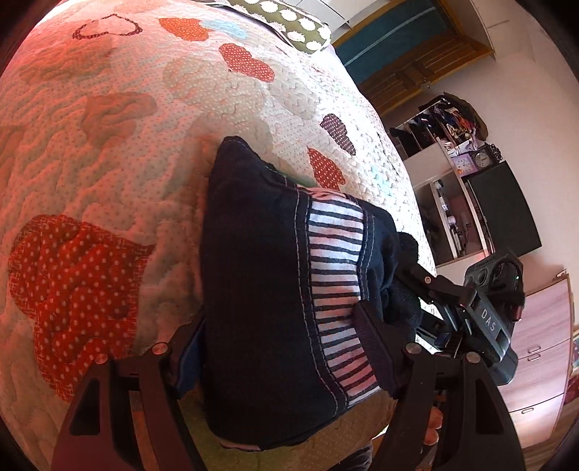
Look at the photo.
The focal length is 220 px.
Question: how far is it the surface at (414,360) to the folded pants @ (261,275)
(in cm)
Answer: About 7.0 centimetres

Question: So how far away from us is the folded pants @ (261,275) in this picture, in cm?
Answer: About 9.2 centimetres

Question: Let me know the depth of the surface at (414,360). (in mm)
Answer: About 63 millimetres

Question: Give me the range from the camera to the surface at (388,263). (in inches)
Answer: About 5.6 inches

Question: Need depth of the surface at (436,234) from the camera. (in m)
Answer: About 1.471 metres

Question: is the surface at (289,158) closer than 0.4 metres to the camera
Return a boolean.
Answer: True

